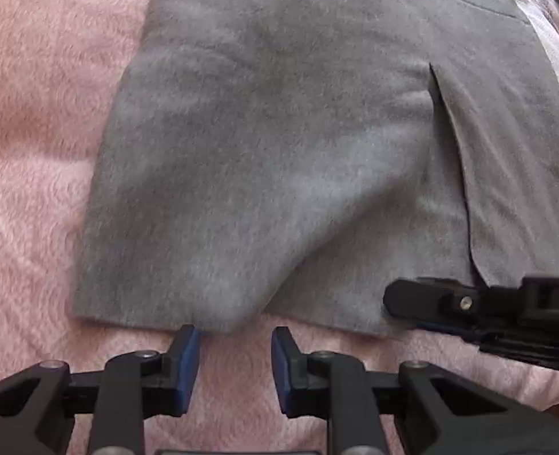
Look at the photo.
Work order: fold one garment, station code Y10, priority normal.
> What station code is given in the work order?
Y10
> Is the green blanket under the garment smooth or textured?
The blanket is textured, but it is pink rather than green.
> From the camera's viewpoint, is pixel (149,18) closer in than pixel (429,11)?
yep
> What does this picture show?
It shows a grey piece of clothing spread on a pink surface, with dark gripper fingers at the bottom and another black mechanical part at the right.
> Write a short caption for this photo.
A plain grey garment lies on a textured pink blanket in front of a robot gripper.
